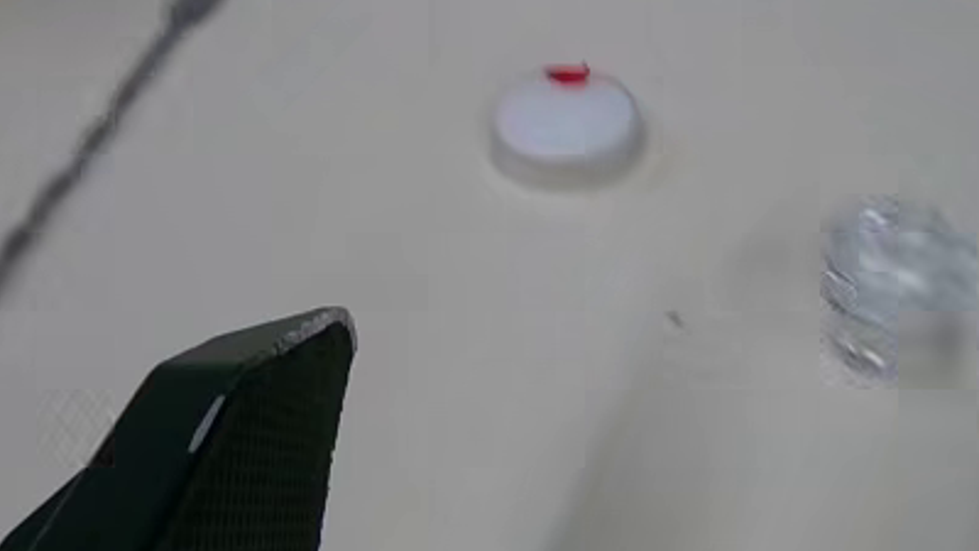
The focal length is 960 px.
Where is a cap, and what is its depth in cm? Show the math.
Position in the image: (566, 123)
Edges: (490, 126), (644, 126)
Size in the image = 644 - 490 = 154 px
Actual size ≈ 4.0 cm
Depth = focal length * actual size / size in the image = 960 * 4.0 / 154 = 24.9 cm
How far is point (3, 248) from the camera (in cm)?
22.9
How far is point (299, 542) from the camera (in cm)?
8.4
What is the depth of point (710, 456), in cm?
18.8
